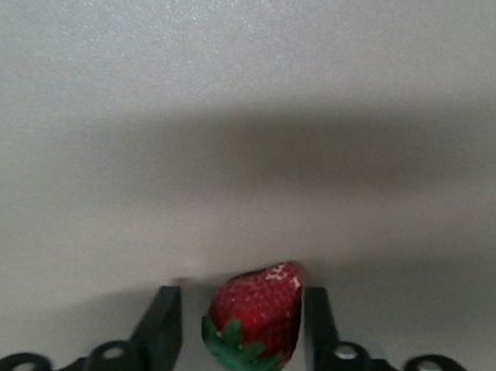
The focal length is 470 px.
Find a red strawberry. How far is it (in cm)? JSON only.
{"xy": [255, 313], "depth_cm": 13.9}
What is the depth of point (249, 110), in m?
0.152
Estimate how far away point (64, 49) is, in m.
0.148
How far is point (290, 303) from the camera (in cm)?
14.6
